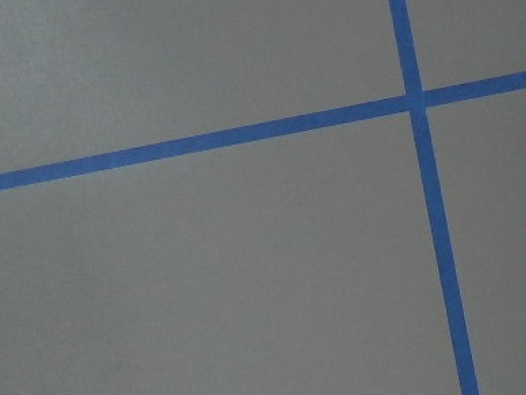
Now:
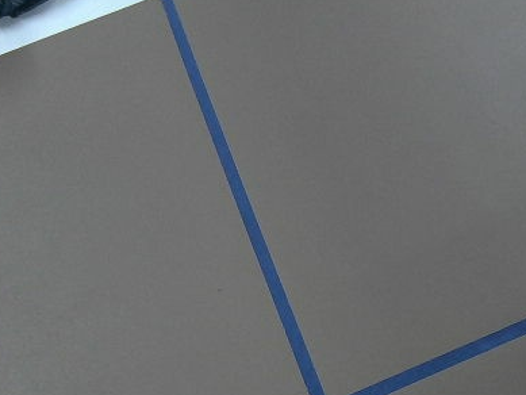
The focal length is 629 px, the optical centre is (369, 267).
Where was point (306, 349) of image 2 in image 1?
[409, 25]
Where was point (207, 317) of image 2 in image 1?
out of view
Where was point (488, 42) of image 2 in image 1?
out of view
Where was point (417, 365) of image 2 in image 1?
out of view
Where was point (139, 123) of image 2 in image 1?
out of view
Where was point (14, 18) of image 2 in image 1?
out of view
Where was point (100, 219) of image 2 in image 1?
out of view
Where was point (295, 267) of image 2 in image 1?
out of view
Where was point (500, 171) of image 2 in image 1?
out of view
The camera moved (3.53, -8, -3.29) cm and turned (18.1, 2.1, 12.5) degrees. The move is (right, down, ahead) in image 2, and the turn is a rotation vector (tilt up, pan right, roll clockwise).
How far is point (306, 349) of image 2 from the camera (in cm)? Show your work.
Same point in image 1: (409, 25)
Lens distortion: small
Without the rotation = (409, 25) rotated by (-18.1, -2.1, -12.5) degrees = (355, 233)
Disparity in y = 233 − 349 = -116 px
Pixels from centre = 233 − 267 = -34 px
Depth = (focal length × move down − pixels from centre × move ahead) ÷ disparity = (629 × (-8) − (-34) × (-3.29)) ÷ (-116) = (-5032 − 111.86) ÷ (-116) = -5143.86 ÷ (-116) = 44.3 cm
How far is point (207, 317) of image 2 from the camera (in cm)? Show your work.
Same point in image 1: out of view, so can't triangulate
Depth by eye ≈ 45.7 cm
